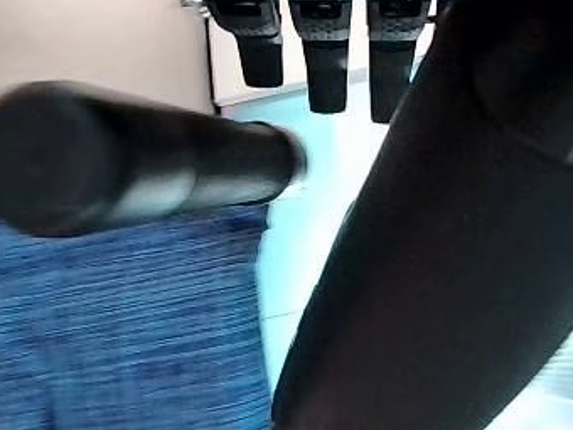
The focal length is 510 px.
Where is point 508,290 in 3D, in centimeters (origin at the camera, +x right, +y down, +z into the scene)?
(2.4, 0.8, 5.4)

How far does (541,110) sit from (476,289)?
0.85 inches

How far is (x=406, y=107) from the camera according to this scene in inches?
2.13

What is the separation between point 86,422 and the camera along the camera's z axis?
26.3 centimetres

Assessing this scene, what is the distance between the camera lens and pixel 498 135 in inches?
1.77

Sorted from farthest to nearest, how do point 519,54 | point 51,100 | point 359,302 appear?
point 51,100, point 359,302, point 519,54

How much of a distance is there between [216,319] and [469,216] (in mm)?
203

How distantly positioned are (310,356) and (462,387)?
0.022 m

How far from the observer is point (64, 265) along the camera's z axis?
27.0cm

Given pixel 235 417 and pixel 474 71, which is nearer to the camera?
pixel 474 71

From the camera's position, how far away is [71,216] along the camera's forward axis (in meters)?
0.101

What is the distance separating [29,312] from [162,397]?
8.1 centimetres

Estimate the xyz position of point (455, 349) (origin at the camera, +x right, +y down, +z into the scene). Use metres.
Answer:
(0.020, 0.016, 0.061)

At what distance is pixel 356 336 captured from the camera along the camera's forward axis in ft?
0.222

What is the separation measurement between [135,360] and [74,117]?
0.587 ft

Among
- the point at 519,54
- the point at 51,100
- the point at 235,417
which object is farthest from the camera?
the point at 235,417

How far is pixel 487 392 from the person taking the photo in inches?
2.52

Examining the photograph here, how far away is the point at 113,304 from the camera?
0.260m

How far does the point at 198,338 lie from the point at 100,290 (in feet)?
0.182

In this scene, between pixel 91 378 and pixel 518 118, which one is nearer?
pixel 518 118

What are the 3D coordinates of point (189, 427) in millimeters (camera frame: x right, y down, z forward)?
(-42, 93, 245)

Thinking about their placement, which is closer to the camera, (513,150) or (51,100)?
(513,150)

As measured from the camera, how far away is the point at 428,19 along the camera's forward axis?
123 mm
